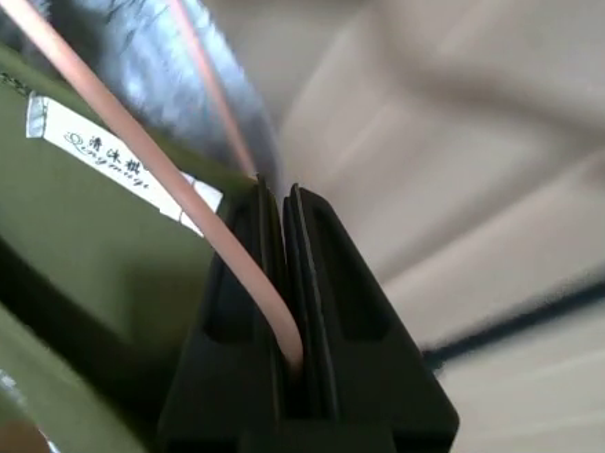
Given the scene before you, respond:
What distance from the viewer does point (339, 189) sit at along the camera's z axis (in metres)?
0.520

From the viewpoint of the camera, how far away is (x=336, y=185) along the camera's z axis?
0.514 metres

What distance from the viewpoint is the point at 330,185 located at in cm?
51.6

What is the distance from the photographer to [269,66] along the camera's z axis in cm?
40.7

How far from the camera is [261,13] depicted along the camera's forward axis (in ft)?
1.185

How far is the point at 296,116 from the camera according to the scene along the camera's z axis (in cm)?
44.9

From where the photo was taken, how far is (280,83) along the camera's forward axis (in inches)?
16.53
